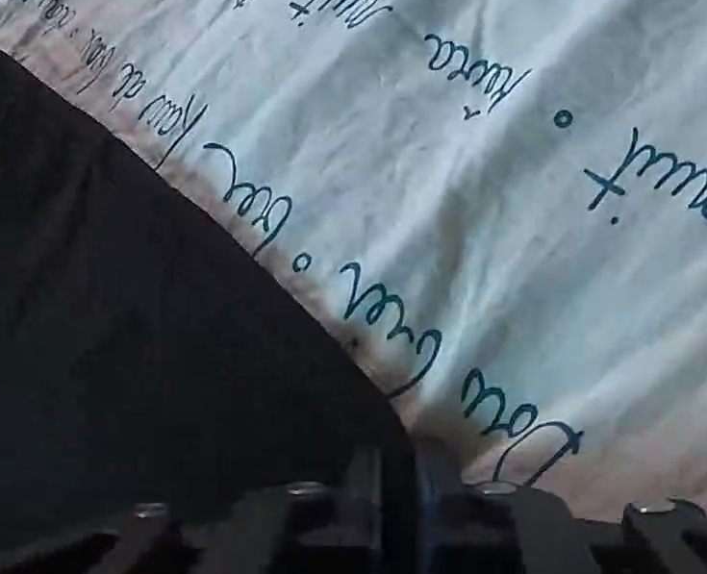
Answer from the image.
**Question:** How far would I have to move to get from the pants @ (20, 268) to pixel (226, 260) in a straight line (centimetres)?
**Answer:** Roughly 9.2 cm.

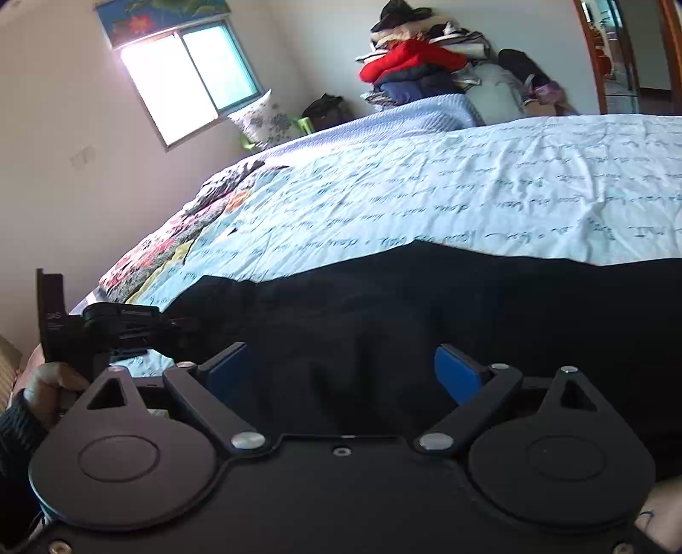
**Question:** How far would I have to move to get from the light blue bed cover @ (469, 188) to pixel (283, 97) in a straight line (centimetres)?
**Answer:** Roughly 293.3 cm.

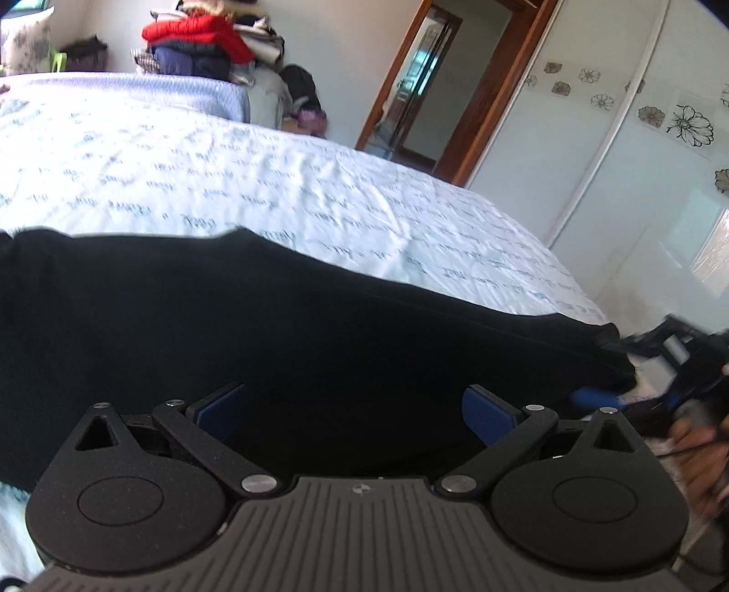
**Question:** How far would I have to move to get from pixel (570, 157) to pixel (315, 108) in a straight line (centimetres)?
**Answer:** Roughly 173.8 cm.

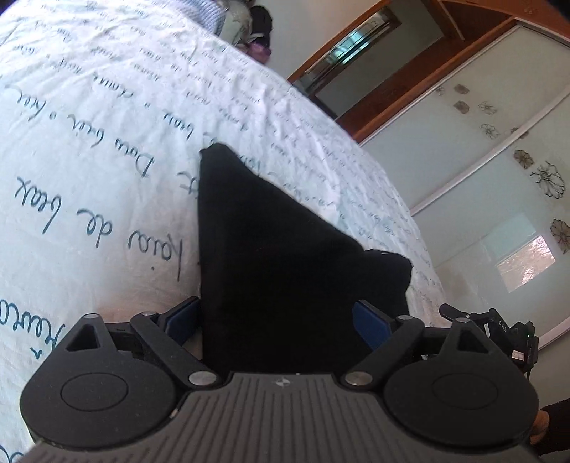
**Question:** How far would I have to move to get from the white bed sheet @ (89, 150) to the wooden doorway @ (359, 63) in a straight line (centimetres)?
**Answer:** Roughly 435.9 cm.

